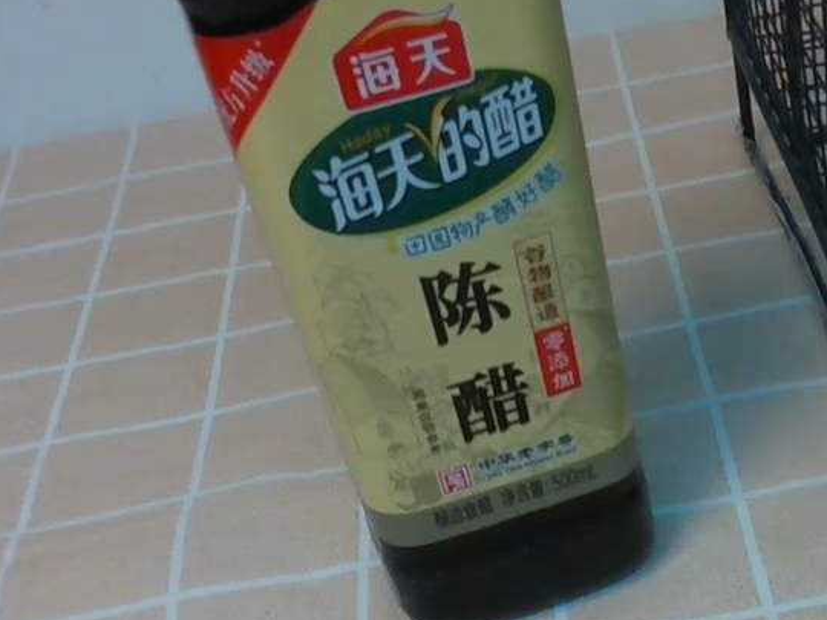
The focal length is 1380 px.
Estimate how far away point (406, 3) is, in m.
0.221
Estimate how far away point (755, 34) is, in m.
0.432
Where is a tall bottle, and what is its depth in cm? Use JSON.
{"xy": [386, 63], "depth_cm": 22.6}
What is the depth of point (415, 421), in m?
0.273
